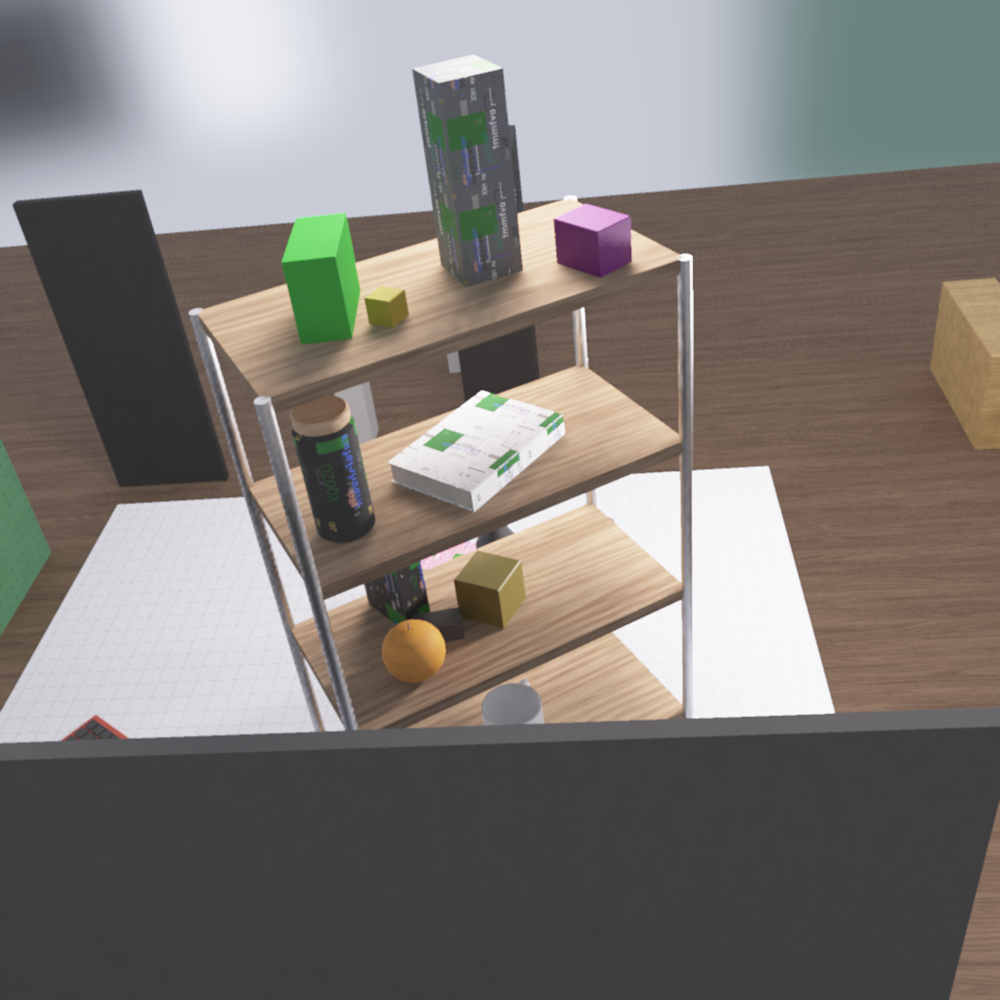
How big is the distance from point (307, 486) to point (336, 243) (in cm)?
25.5

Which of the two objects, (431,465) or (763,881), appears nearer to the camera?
(763,881)

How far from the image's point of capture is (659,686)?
61.44 inches

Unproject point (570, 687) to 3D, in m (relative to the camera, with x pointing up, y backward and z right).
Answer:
(-0.274, -1.577, 0.103)

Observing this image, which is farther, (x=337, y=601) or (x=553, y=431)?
(x=337, y=601)

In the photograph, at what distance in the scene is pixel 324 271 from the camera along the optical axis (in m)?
1.01

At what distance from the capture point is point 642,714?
152.1 centimetres

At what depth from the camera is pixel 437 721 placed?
155.1 cm

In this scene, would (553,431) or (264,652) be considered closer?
(553,431)

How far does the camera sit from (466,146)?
104.4cm

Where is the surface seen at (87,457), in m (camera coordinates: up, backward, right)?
(0.163, -4.136, -1.578)

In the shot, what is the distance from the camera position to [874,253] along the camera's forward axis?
4.85 metres

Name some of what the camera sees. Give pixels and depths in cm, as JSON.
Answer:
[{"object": "cube", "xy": [386, 306], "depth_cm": 105.0}, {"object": "box", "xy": [322, 278], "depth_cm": 101.5}]

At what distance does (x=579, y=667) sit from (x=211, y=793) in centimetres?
76.7

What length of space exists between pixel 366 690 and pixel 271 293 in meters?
0.48

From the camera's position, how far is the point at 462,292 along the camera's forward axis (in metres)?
1.11

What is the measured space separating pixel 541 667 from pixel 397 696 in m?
0.38

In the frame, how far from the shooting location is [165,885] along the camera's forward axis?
1.02 m
